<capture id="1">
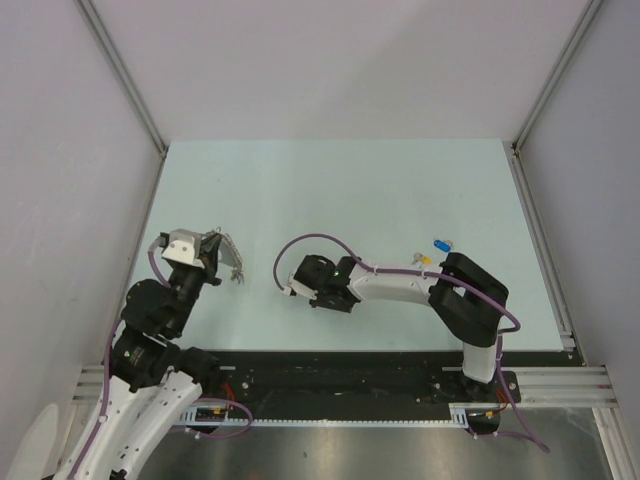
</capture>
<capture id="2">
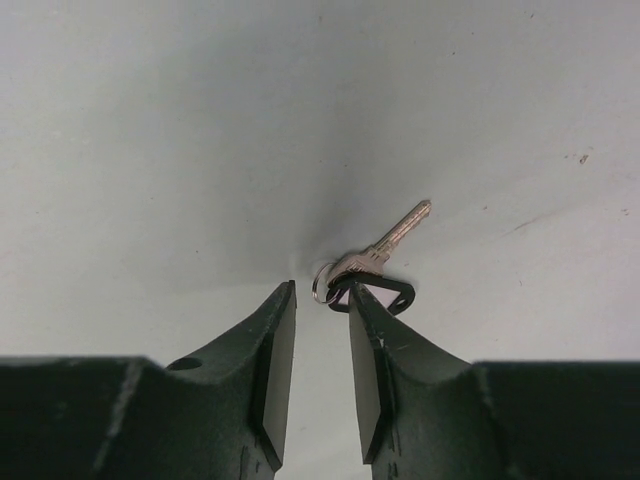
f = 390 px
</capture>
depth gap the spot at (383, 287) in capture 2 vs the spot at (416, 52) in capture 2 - 0.058 metres
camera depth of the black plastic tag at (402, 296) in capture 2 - 0.181 metres
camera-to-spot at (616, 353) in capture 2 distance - 0.350 metres
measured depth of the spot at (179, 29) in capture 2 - 0.093 metres
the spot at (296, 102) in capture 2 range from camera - 0.113 metres
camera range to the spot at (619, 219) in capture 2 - 0.209 metres
